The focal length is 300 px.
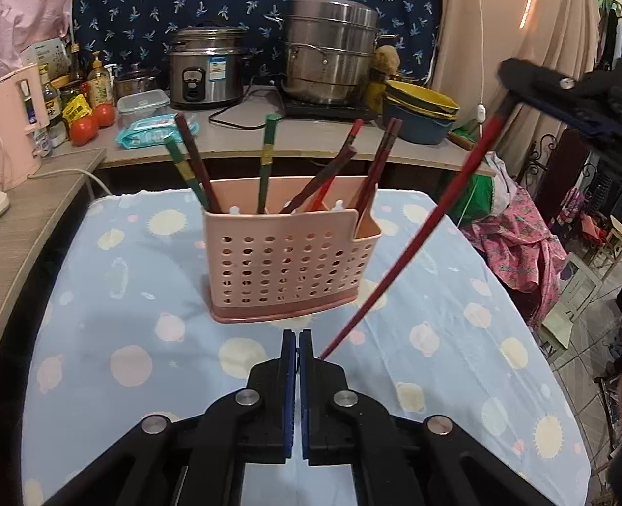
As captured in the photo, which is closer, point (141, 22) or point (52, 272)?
point (52, 272)

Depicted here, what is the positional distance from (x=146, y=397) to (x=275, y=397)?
0.241 meters

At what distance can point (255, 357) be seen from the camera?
298 millimetres

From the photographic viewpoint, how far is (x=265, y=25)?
2.857 feet

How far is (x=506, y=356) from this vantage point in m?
0.339

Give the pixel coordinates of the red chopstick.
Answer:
[400,262]

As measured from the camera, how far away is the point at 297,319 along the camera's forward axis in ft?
1.132

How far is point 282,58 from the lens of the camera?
2.502 feet

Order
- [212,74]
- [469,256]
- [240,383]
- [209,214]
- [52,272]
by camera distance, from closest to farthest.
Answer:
[209,214]
[240,383]
[52,272]
[469,256]
[212,74]

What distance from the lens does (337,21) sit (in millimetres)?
622

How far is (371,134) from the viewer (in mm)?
797

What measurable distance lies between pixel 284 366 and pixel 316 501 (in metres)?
0.208

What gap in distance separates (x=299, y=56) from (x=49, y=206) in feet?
2.311

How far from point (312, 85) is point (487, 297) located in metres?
0.692

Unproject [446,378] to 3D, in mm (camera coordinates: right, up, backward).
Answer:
(160, -146, -308)

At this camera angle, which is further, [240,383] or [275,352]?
[275,352]

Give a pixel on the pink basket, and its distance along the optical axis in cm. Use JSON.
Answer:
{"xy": [290, 265], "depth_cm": 29.4}

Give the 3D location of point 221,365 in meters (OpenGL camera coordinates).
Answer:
(-0.091, -0.115, -0.286)

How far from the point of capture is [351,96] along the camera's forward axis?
0.812 m
